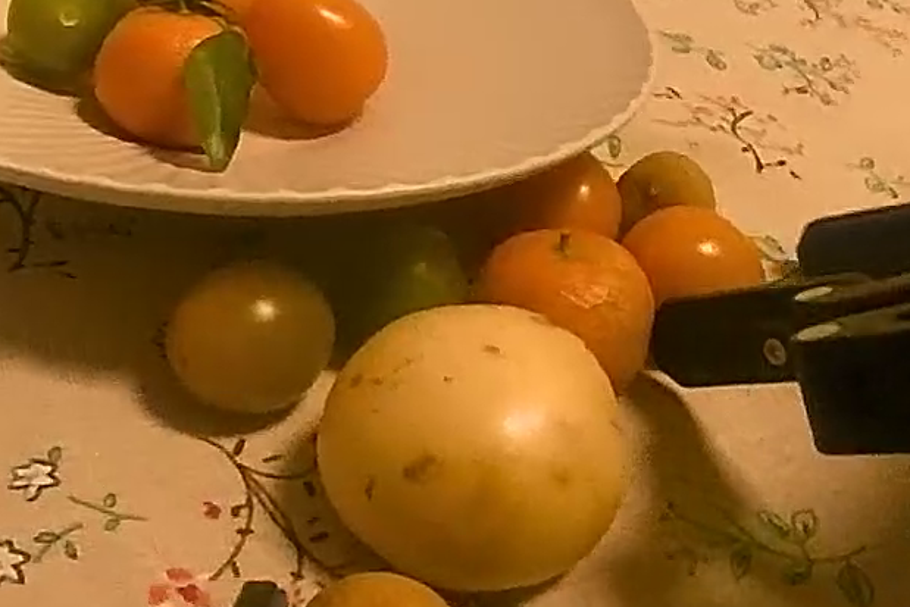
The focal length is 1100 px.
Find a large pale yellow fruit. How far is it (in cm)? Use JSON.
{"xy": [468, 437], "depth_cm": 16.5}
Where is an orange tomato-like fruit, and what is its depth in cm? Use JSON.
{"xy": [574, 278], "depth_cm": 20.8}
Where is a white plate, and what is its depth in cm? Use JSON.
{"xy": [518, 52], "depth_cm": 28.3}
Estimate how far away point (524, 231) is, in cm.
23.2
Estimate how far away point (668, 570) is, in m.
0.191
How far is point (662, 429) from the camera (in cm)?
21.8
